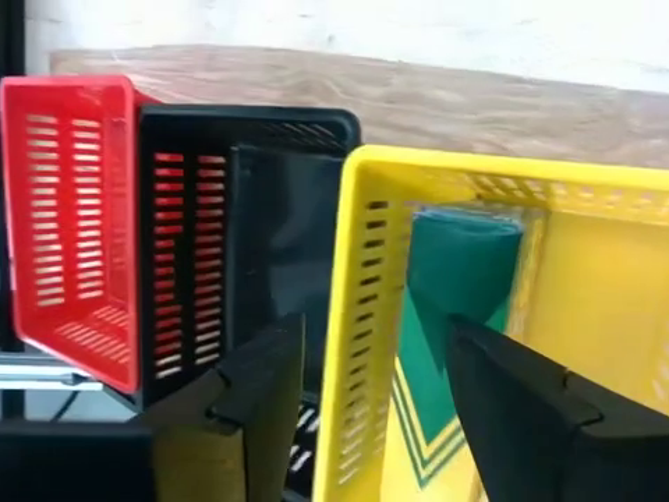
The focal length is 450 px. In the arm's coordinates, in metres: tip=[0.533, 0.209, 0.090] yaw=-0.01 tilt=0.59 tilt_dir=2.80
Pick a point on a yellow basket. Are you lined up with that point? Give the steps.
Yellow basket: at (646, 294)
Where the gripper would land: (400, 314)
Gap right in the image ≈ 0.058 m
Gap up in the image ≈ -0.004 m
Image right, in the arm's axes = (cos(yaw), sin(yaw)) = (cos(-0.01), sin(-0.01)) = (1.000, -0.010)
Image up, in the arm's axes = (-sin(yaw), cos(yaw)) = (0.010, 1.000)
Move = gap right × image right + gap up × image up = 0.058 × (1.000, -0.010) + (-0.004) × (0.010, 1.000) = (0.058, -0.005) m
New position = tip + move = (0.533, 0.209) + (0.058, -0.005) = (0.591, 0.204) m
Distance to move = √(0.058² + (-0.005)²) = 0.058 m
Lined up (within 0.02 m)? 0.058 ≥ 0.02, so no
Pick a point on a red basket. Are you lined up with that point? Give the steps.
Red basket: at (67, 113)
Where the gripper would land: (400, 314)
Gap right in the image ≈ -0.228 m
Gap up in the image ≈ 0.072 m
Image right, in the arm's axes = (cos(yaw), sin(yaw)) = (cos(-0.01), sin(-0.01)) = (1.000, -0.010)
Image up, in the arm's axes = (-sin(yaw), cos(yaw)) = (0.010, 1.000)
Move = gap right × image right + gap up × image up = -0.228 × (1.000, -0.010) + 0.072 × (0.010, 1.000) = (-0.227, 0.074) m
New position = tip + move = (0.533, 0.209) + (-0.227, 0.074) = (0.306, 0.283) m
Distance to move = √((-0.227)² + 0.074²) = 0.239 m
Lined up (within 0.02 m)? 0.239 ≥ 0.02, so no
